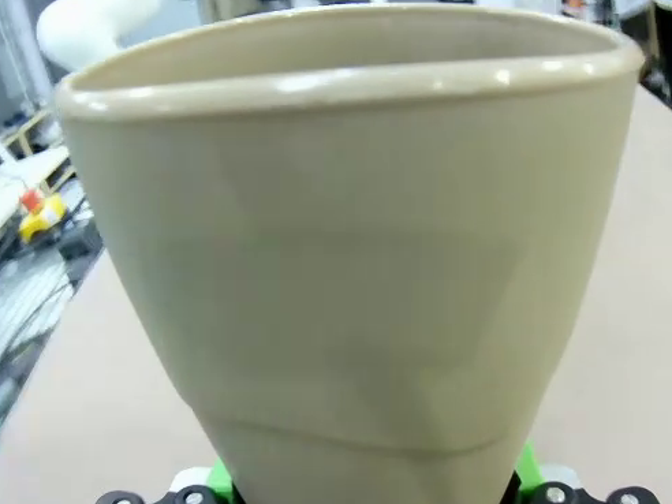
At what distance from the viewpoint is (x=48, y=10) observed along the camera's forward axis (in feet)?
2.027

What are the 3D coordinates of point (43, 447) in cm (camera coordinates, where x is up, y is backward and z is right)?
(-12.3, -26.6, -19.3)

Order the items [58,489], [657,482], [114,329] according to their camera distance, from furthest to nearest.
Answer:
1. [114,329]
2. [58,489]
3. [657,482]

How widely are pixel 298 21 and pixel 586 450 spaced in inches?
8.22

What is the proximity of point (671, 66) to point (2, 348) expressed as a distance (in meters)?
2.133

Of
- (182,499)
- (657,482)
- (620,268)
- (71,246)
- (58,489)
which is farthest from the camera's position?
(71,246)

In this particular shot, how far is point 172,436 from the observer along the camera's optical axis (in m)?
0.256

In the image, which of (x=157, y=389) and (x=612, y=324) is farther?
(x=157, y=389)

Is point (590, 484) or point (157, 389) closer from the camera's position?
point (590, 484)

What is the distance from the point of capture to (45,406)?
29.4 cm

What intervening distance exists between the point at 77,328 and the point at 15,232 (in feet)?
1.906

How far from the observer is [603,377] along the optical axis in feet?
0.726

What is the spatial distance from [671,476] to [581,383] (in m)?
0.069

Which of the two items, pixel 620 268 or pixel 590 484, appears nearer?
pixel 590 484

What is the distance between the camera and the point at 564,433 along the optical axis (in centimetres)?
20.5

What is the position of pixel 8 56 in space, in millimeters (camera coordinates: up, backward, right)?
(1371, -2726, -2284)

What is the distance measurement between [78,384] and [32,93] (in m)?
3.653

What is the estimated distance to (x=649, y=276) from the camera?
266 millimetres

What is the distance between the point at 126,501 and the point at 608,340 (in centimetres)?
24.4

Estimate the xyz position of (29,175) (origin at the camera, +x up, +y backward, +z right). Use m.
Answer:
(0.188, -1.011, -0.727)

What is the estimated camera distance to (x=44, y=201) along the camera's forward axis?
0.810 metres

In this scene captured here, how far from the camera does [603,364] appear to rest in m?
0.228

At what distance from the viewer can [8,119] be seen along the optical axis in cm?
277.2
